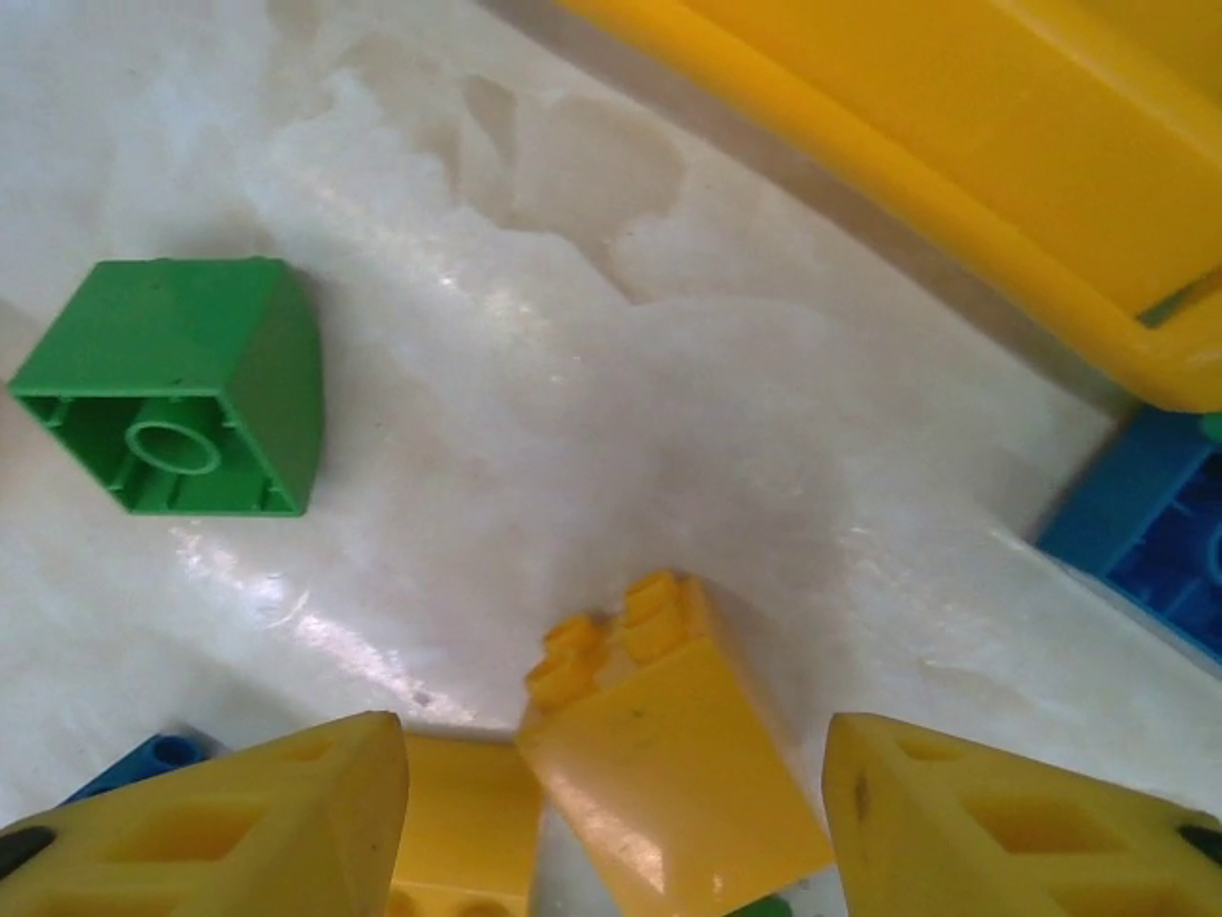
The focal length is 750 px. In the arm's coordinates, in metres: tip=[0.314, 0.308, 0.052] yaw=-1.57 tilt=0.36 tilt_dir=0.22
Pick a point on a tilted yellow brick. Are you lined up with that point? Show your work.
Tilted yellow brick: pixel (669, 765)
Where the gripper would land: (621, 714)
Gap right in the image ≈ 0.007 m
Gap up in the image ≈ -0.007 m
Image right, in the arm's axes = (cos(yaw), sin(yaw)) = (cos(-1.57), sin(-1.57)) = (0.001, -1.000)
Image up, in the arm's axes = (-sin(yaw), cos(yaw)) = (1.000, 0.001)
Move = gap right · image right + gap up · image up = 0.007 · (0.001, -1.000) + (-0.007) · (1.000, 0.001) = (-0.007, -0.007) m
New position = tip + move = (0.314, 0.308) + (-0.007, -0.007) = (0.307, 0.301) m
Length of the move = √((-0.007)² + (-0.007)²) = 0.010 m
Lined up (within 0.02 m)? 0.010 < 0.02, so yes
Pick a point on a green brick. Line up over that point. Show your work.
Green brick: pixel (182, 392)
Where the gripper would land: (621, 714)
Gap right in the image ≈ -0.060 m
Gap up in the image ≈ 0.045 m
Image right, in the arm's axes = (cos(yaw), sin(yaw)) = (cos(-1.57), sin(-1.57)) = (0.001, -1.000)
Image up, in the arm's axes = (-sin(yaw), cos(yaw)) = (1.000, 0.001)
Move = gap right · image right + gap up · image up = -0.060 · (0.001, -1.000) + 0.045 · (1.000, 0.001) = (0.045, 0.060) m
New position = tip + move = (0.314, 0.308) + (0.045, 0.060) = (0.359, 0.368) m
Length of the move = √(0.045² + 0.060²) = 0.075 m
Lined up already (within 0.02 m)? 0.075 ≥ 0.02, so no
